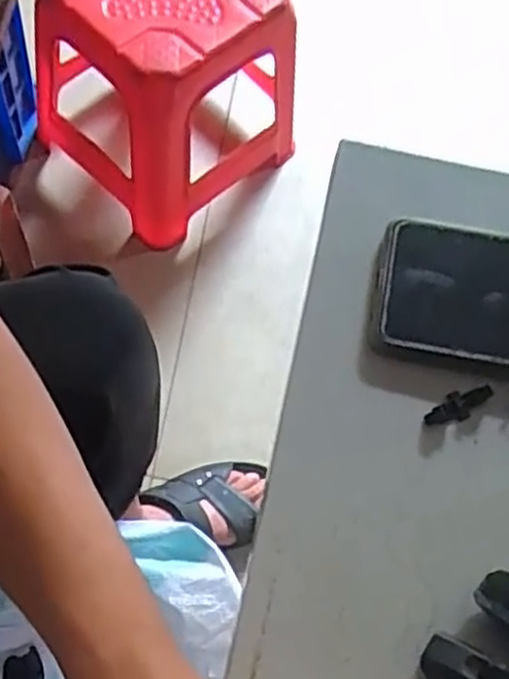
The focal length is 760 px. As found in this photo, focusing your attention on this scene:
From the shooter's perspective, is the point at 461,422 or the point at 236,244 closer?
the point at 461,422

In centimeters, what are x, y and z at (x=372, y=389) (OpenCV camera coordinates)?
(5.7, 2.6, 38.1)

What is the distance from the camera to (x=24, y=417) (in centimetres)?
29.8

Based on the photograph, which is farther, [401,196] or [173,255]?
[173,255]

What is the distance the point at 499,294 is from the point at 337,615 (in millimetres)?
181

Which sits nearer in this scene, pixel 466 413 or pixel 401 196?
pixel 466 413

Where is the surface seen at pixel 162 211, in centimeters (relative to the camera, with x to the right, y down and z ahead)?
(-11.8, -15.7, 100.2)

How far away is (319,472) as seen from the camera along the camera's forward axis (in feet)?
1.180

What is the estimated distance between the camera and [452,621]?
1.079ft

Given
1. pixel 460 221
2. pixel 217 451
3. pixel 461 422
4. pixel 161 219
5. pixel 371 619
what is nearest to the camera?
pixel 371 619

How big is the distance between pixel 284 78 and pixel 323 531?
74.2 cm

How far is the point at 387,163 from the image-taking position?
0.446 m

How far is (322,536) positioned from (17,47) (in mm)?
796

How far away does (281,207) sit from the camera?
1106 millimetres

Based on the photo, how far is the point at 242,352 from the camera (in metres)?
0.982

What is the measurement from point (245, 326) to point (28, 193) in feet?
1.196

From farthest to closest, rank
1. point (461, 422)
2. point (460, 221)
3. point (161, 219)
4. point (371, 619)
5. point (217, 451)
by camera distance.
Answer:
1. point (161, 219)
2. point (217, 451)
3. point (460, 221)
4. point (461, 422)
5. point (371, 619)

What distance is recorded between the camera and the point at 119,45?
0.894 meters

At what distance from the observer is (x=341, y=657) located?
31.9cm

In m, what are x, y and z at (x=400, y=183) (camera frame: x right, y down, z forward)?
(0.077, -0.080, 0.438)

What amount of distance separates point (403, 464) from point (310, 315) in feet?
0.295

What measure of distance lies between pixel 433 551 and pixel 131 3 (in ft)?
2.507

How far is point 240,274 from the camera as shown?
104.7cm
